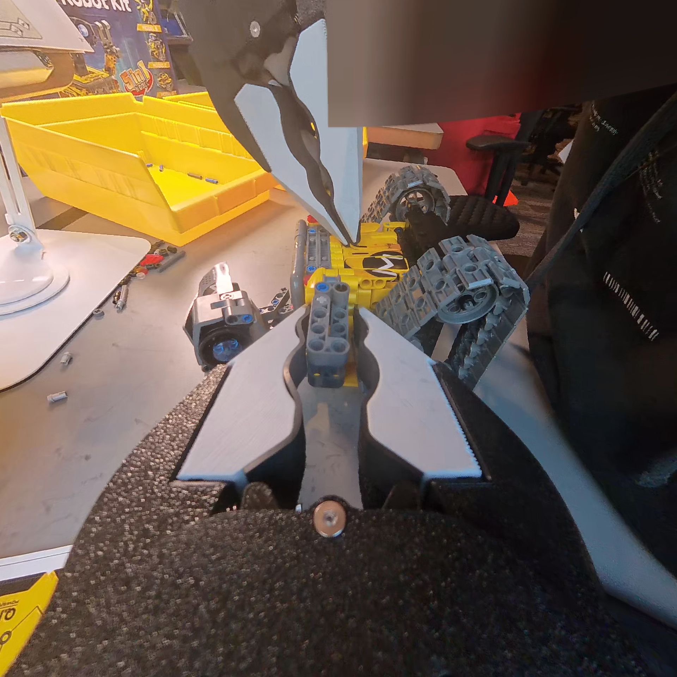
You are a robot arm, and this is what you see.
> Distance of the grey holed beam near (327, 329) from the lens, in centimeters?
around 10.9 centimeters
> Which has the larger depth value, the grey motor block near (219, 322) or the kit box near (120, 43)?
the kit box
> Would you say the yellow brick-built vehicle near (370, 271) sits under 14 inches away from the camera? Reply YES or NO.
YES
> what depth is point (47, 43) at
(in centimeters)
around 22.8 centimeters
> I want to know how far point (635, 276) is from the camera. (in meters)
around 0.179 meters
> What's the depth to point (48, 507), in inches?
around 6.3 inches
